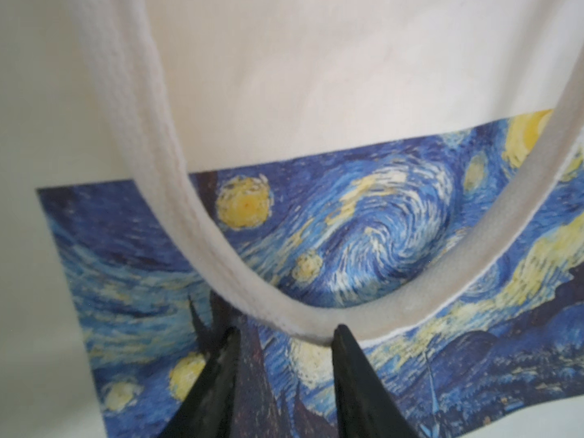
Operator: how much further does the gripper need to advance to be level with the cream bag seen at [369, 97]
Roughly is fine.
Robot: 4 centimetres.
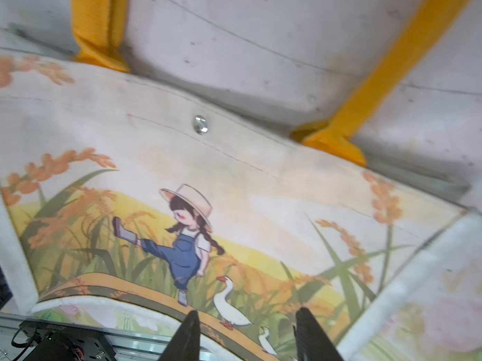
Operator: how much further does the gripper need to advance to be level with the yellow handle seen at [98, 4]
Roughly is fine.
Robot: 10 centimetres.
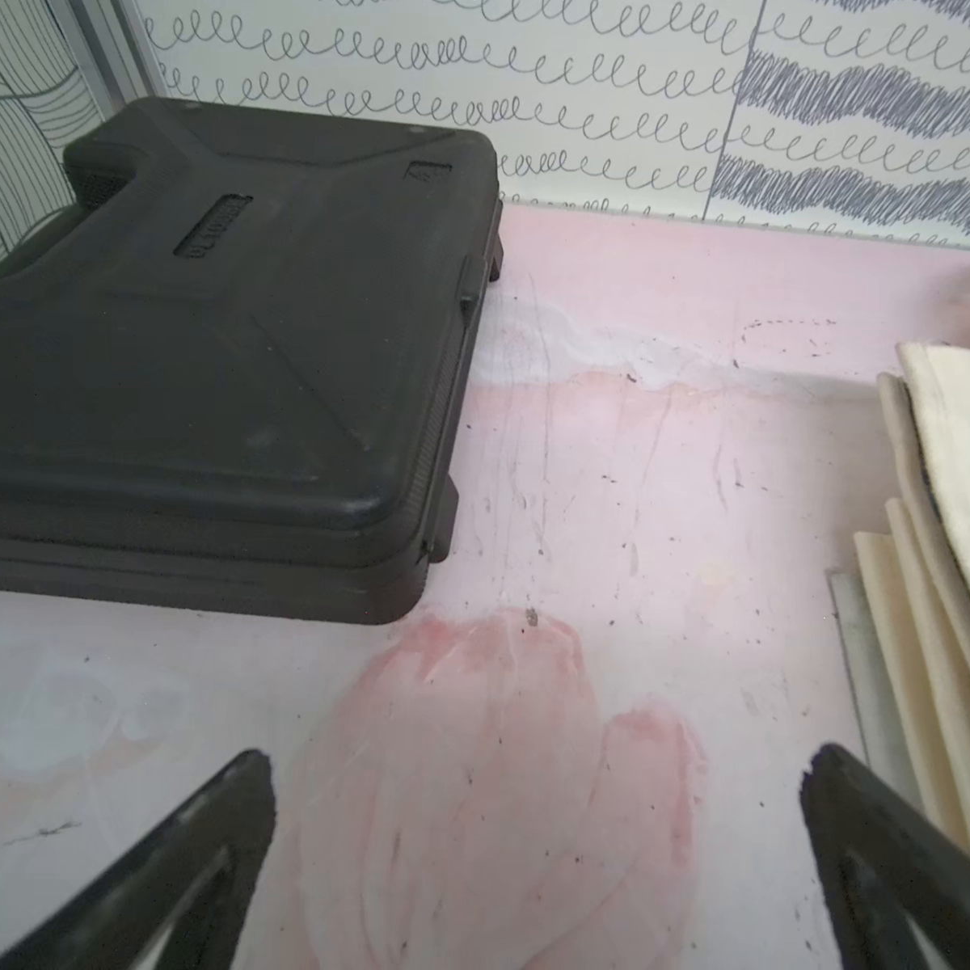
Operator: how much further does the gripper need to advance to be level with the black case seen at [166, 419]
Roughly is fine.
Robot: 7 centimetres.
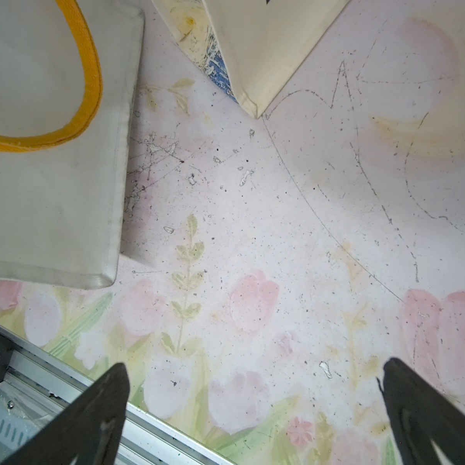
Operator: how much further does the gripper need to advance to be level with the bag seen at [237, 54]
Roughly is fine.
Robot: 21 centimetres.
